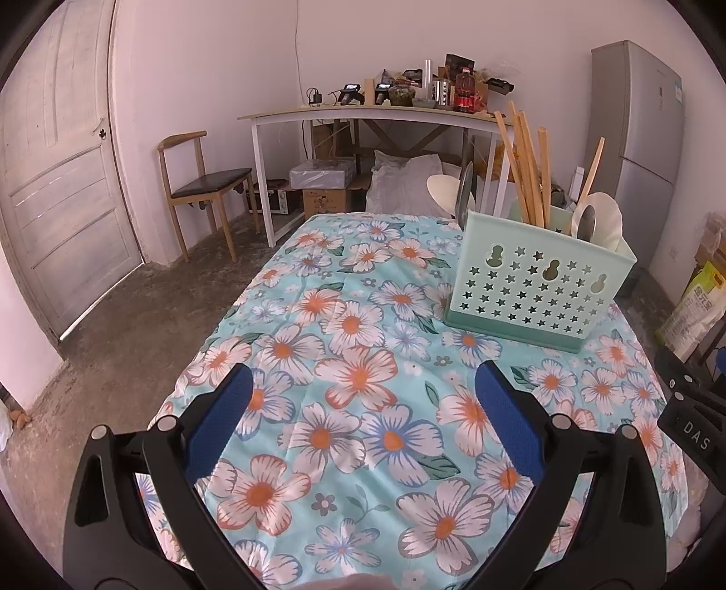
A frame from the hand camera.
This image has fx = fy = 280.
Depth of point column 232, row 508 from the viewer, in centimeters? 13.8
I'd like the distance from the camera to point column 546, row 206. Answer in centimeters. 18.6
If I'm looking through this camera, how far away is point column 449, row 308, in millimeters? 317
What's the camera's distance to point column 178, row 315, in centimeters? 100.9
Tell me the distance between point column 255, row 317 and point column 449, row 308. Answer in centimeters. 22.4
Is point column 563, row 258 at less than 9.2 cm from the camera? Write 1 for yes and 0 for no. 0
